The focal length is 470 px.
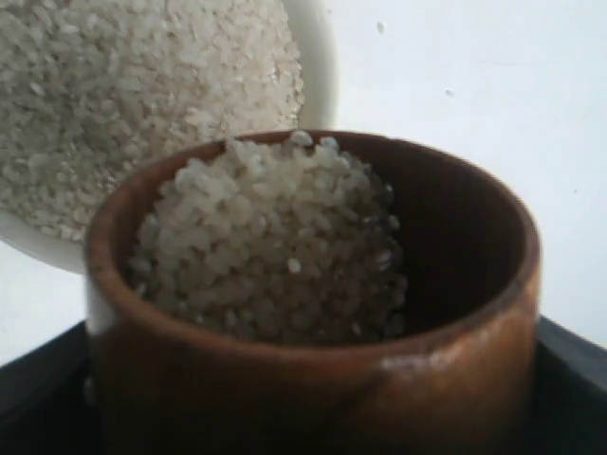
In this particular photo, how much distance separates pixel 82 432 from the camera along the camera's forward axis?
81mm

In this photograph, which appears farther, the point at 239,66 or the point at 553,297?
the point at 553,297

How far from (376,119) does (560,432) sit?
0.175 metres

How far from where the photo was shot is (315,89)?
0.560ft

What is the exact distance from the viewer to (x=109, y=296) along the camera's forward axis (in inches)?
2.59

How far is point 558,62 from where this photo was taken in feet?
0.891

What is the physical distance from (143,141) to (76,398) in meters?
0.093

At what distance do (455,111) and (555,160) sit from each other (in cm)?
8.0

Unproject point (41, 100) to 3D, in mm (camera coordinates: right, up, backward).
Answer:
(-78, 32, -141)

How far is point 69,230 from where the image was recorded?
0.477 feet

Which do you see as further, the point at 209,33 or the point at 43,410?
the point at 209,33

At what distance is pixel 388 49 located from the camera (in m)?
0.231

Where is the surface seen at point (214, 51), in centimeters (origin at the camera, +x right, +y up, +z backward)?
(-3.0, 5.3, -15.8)

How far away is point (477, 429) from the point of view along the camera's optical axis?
68 millimetres

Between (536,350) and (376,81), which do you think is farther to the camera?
(376,81)

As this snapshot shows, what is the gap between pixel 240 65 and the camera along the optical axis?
0.162 meters

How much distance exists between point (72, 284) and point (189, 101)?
99 mm

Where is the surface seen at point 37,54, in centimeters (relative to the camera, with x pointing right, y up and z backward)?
(-7.8, 4.5, -13.9)

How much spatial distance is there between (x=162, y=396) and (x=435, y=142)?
21.4 centimetres

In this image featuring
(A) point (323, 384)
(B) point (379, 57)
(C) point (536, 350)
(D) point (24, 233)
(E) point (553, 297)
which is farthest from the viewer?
(E) point (553, 297)

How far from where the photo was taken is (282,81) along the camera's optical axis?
169 millimetres

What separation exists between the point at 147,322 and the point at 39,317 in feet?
0.542

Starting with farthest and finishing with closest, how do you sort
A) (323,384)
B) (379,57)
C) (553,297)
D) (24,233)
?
(553,297), (379,57), (24,233), (323,384)
